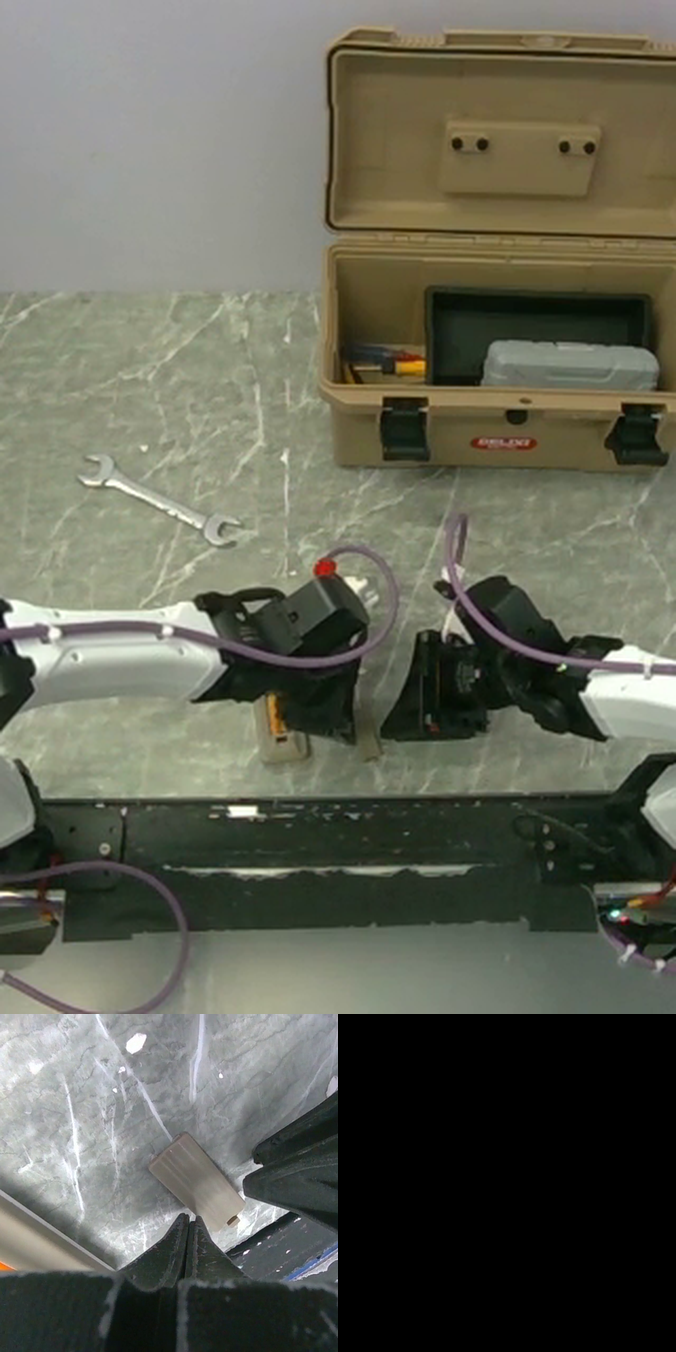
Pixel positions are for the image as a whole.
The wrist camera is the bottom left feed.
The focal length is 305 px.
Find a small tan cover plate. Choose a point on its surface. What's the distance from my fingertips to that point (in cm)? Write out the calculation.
Where the fingertips would meet: at (191, 1221), depth ≈ 14.9 cm
Small tan cover plate: at (195, 1183), depth ≈ 14.8 cm
Forward = object depth - fingertip depth = 14.8 - 14.9 = -0.1 cm
Right of the fingertips ≈ 0.2 cm
Down from the fingertips ≈ -1.9 cm
Total distance = √(forward² + right² + down²) = √((-0.1)² + 0.2² + (-1.9)²) = 1.9 cm
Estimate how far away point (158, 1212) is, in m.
0.154
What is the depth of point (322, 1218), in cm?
13.1
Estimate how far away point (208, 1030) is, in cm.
11.7
